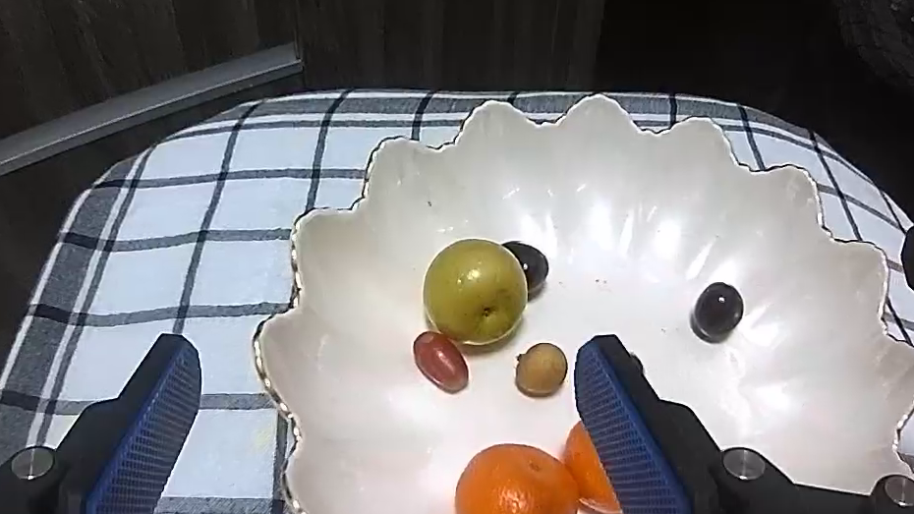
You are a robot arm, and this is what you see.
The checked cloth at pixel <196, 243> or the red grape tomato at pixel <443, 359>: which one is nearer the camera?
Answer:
red grape tomato
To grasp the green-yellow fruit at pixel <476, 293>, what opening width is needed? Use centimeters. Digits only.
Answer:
4.6
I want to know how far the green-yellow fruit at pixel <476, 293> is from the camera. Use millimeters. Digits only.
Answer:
258
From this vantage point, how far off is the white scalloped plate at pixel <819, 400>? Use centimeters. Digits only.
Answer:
21.9
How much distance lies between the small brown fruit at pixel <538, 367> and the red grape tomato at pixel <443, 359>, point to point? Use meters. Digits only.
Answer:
0.042
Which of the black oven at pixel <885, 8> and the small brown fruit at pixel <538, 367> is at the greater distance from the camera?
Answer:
black oven
